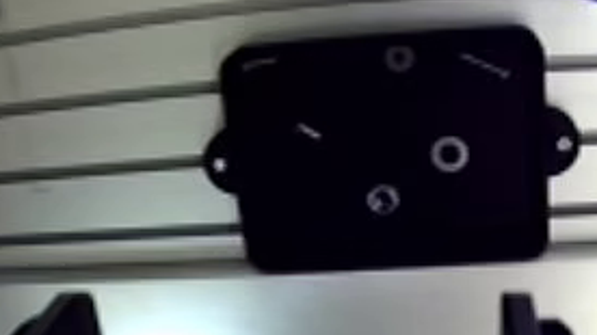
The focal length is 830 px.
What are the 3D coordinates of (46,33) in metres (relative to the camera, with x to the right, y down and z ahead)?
(-0.176, -0.093, 0.551)

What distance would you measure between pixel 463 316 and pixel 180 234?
0.206 metres

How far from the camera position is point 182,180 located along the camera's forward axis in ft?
1.858

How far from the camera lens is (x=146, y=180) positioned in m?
0.571

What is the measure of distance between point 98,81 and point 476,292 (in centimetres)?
29.4

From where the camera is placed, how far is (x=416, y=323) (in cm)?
56.2

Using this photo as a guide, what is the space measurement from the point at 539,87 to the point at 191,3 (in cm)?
22.5

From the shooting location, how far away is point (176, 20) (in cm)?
53.0

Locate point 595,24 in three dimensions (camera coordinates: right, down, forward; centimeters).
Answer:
(18.0, -9.0, 48.1)

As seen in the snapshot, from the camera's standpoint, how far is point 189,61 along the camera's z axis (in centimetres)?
53.6

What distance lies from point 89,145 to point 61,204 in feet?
0.175

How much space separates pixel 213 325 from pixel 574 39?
0.317 metres

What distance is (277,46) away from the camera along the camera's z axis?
20.24 inches

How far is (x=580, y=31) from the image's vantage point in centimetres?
48.5

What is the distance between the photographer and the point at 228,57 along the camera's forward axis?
1.692 feet

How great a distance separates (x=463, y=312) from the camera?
1.819 feet

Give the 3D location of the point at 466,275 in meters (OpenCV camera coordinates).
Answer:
(0.112, 0.072, 0.544)

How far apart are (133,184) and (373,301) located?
0.186m
